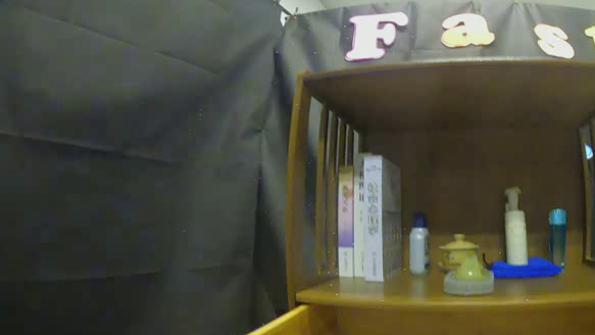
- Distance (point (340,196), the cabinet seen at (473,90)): 33 centimeters
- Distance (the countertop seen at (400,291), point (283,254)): 70 centimeters
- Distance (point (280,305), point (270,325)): 78 centimeters
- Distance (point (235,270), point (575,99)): 105 centimeters
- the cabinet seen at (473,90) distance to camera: 49 centimeters
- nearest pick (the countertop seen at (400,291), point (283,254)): the countertop seen at (400,291)
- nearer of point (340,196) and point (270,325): point (270,325)
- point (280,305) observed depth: 108 centimeters
